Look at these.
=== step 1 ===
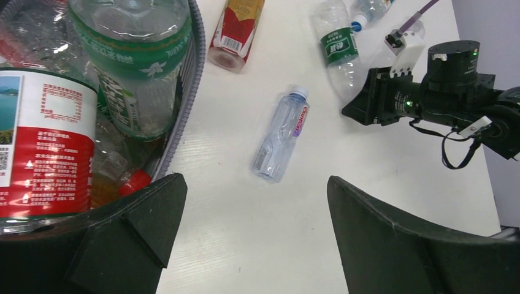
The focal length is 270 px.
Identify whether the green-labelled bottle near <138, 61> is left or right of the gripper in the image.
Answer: left
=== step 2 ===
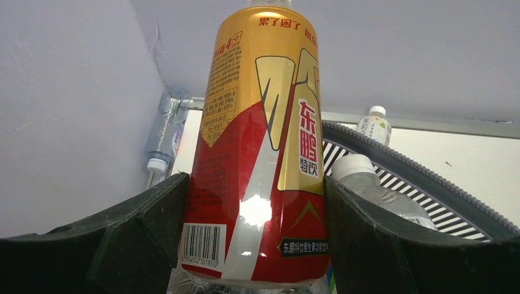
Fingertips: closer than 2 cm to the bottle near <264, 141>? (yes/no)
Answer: no
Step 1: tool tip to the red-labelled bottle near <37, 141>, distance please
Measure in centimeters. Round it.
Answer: 13
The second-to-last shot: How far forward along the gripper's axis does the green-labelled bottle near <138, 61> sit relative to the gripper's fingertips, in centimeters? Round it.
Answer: 5
